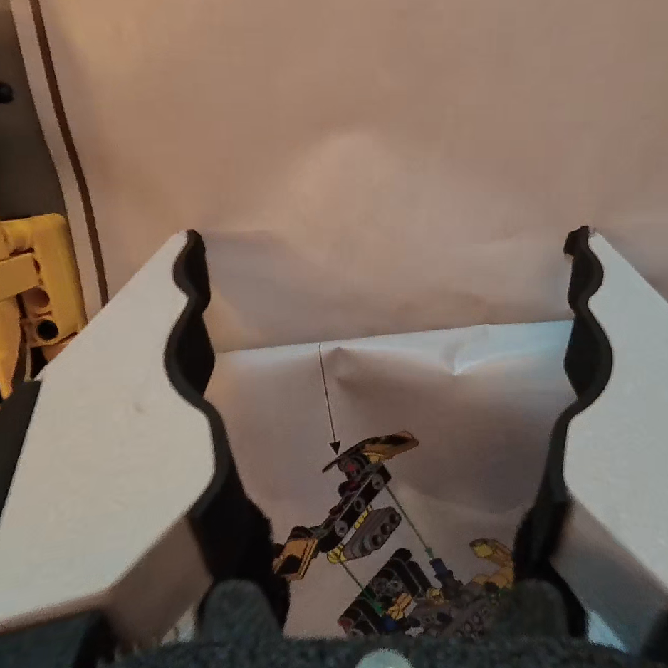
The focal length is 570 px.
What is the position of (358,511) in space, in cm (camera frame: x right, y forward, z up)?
(0.8, 16.4, -4.9)

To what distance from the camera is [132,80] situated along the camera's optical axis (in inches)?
5.45

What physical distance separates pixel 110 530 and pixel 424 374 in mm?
89

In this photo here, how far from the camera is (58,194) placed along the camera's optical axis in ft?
0.504

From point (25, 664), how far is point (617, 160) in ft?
0.455

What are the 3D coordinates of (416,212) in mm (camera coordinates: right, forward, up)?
(21, 138, 30)

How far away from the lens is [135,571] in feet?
0.220

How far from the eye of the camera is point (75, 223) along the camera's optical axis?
15.1 centimetres

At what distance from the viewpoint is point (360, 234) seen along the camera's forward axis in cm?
14.1

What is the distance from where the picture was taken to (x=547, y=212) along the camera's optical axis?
134mm

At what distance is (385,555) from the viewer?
0.170 m

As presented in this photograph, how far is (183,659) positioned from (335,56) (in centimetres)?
12.2

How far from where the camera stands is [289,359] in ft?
0.495

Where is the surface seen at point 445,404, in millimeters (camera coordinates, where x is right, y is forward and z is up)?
(29, 147, -18)

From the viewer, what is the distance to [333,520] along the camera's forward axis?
0.544 ft
